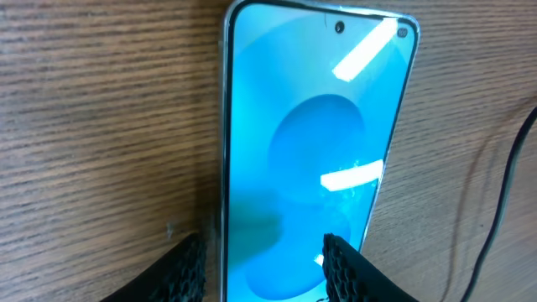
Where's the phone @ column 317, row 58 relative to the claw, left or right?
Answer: Right.
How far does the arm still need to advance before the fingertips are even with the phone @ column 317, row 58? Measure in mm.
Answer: 17 mm.
